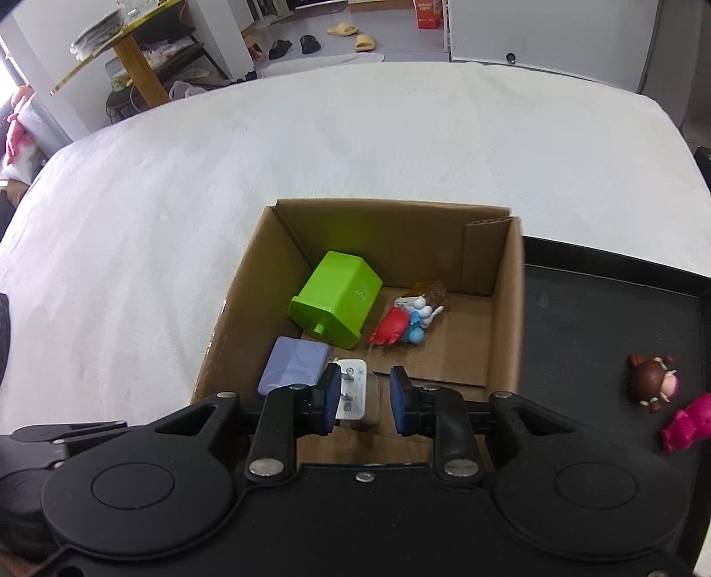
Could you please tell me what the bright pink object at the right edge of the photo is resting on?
The bright pink object is resting on a black tray.
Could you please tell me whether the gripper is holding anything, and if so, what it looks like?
It isn't clear whether the gripper is holding anything, but a small white object with printed markings is right by its left fingertip.
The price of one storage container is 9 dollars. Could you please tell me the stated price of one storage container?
9 dollars
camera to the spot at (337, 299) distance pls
The camera depth at the spot at (337, 299) is 20.7 centimeters.
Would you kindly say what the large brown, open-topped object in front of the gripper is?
A cardboard box
